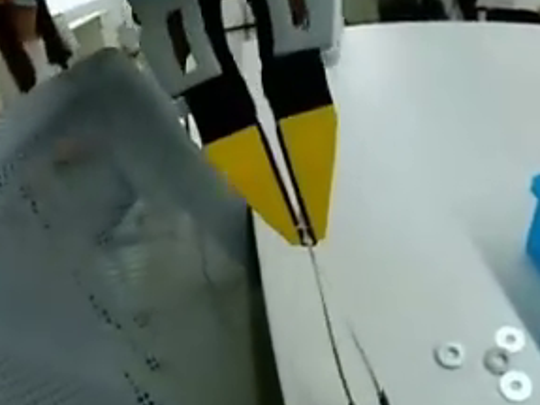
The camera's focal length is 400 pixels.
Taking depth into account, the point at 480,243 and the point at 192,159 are 200 millimetres apart.
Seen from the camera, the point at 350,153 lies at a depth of 336 millimetres.
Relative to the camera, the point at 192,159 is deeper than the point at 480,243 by 47 millimetres.
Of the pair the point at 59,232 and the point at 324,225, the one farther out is the point at 59,232.
